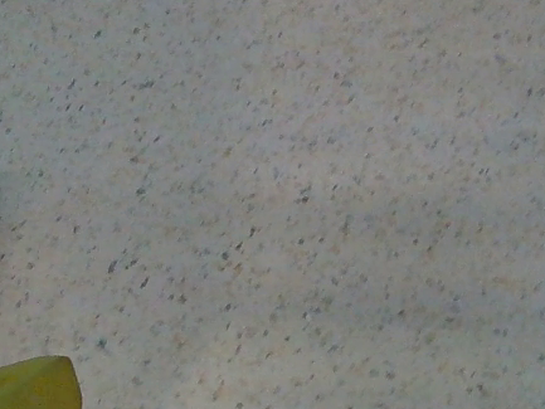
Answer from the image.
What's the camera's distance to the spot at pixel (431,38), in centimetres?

25.9 cm

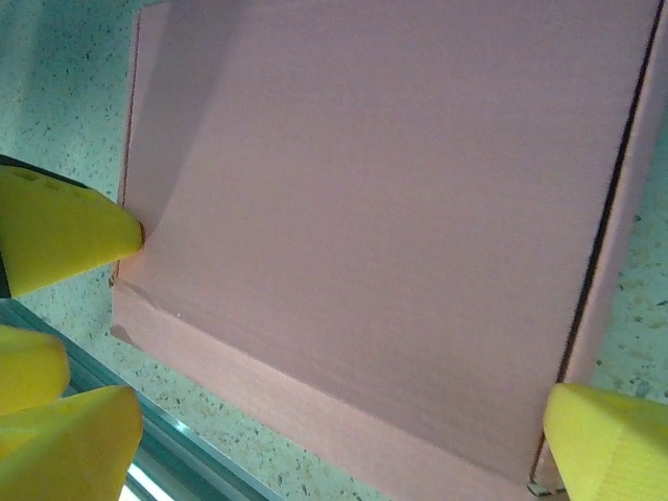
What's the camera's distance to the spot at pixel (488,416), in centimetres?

10.3 cm

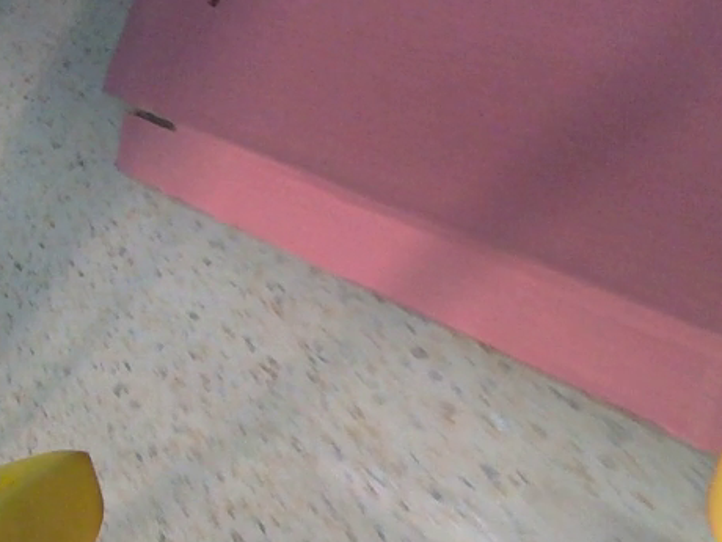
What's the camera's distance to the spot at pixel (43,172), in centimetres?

28.0 cm

